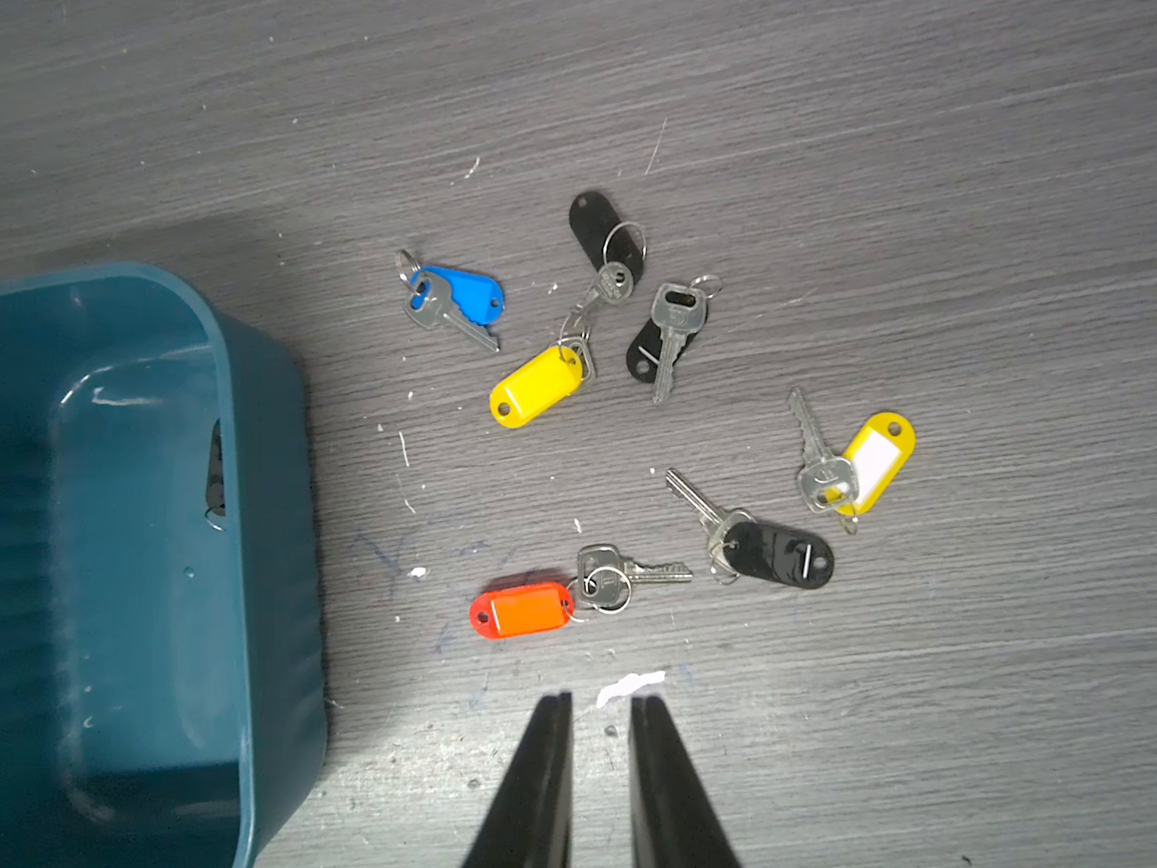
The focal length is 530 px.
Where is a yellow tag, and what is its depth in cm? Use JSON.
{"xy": [551, 376], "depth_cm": 25.0}
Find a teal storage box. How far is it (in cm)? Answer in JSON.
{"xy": [108, 688], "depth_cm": 26.3}
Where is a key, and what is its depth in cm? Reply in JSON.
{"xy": [827, 477], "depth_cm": 23.7}
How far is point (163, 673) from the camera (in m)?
0.264
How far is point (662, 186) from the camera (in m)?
0.259
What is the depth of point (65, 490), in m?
0.262
